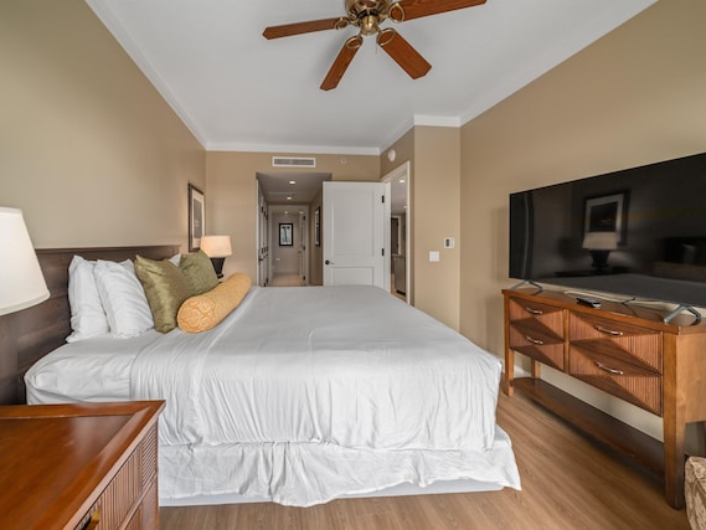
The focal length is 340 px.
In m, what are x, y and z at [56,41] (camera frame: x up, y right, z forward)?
(1.06, -1.40, 1.65)

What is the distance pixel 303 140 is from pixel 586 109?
10.9ft

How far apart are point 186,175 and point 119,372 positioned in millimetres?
2841

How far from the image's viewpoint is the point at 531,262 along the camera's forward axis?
8.20 ft

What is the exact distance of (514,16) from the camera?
208cm

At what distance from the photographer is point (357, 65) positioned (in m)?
2.66

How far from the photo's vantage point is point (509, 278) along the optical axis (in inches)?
119

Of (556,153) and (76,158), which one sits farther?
(556,153)

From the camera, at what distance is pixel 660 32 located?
5.81 feet

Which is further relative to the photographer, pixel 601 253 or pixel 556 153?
pixel 556 153

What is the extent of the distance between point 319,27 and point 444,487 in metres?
2.36

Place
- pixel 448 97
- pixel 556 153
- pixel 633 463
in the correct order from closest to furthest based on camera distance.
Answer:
1. pixel 633 463
2. pixel 556 153
3. pixel 448 97

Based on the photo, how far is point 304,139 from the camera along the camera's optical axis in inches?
179

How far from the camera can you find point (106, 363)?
1.40m

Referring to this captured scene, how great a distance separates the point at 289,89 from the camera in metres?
3.08

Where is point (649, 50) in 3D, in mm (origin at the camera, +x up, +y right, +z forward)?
(1200, 1661, 1827)

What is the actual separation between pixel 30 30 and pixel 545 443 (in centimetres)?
331

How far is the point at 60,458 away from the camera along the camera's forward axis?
0.83 metres

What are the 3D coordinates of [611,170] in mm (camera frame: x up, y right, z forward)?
(594, 1629, 2068)

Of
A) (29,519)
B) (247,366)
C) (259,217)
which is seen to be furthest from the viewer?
(259,217)

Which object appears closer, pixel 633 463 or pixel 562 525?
pixel 562 525

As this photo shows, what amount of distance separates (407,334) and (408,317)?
0.37 meters

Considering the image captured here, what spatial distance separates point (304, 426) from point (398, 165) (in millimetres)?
3492
